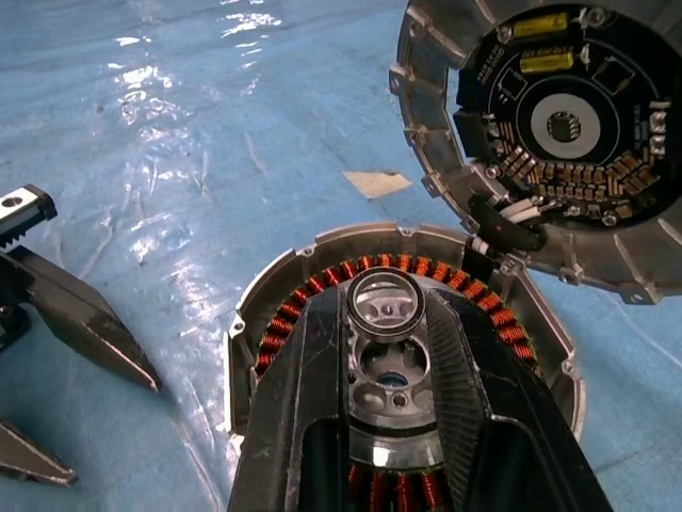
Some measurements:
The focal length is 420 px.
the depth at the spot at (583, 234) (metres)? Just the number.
0.103
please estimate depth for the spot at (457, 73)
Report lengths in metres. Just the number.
0.110
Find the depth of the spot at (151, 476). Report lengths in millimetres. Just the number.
126
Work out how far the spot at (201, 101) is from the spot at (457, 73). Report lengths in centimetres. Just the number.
23.9
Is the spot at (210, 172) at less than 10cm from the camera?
no
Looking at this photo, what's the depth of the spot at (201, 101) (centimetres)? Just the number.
30.1
